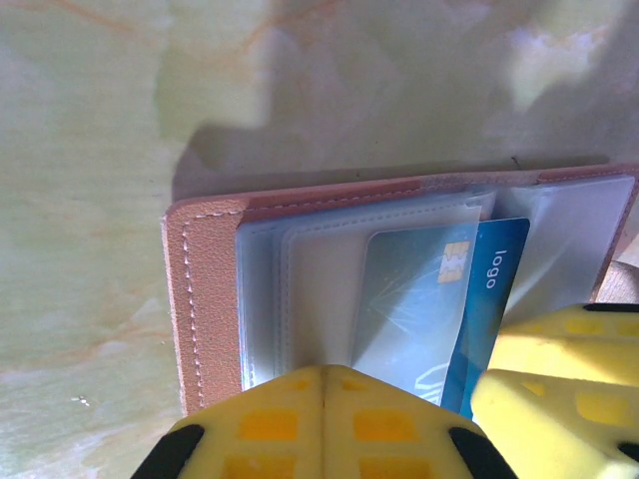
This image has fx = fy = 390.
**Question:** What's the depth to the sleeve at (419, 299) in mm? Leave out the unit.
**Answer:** 100

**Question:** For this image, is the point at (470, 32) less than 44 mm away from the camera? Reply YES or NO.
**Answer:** NO

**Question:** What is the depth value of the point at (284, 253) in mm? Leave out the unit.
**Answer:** 78

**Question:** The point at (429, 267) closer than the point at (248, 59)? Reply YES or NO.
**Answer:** NO

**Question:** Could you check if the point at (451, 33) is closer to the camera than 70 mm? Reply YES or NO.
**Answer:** NO

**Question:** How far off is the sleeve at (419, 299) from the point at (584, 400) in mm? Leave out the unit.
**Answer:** 45

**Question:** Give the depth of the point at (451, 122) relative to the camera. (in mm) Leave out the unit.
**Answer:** 96

